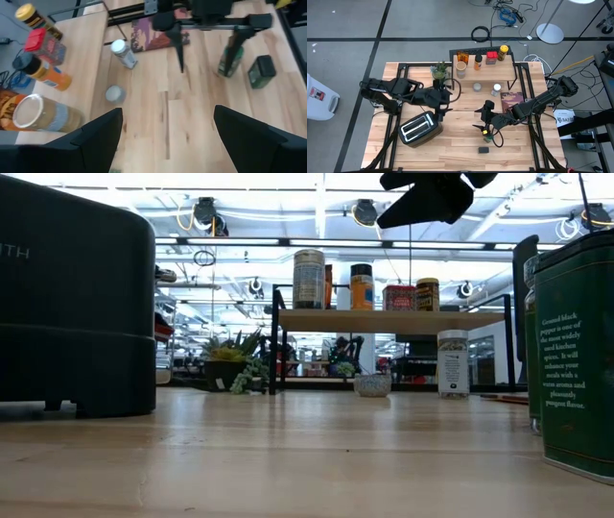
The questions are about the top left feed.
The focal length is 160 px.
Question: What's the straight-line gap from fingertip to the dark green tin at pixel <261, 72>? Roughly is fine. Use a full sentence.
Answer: From the fingertips, the distance to the dark green tin at pixel <261, 72> comes to 0.36 m.

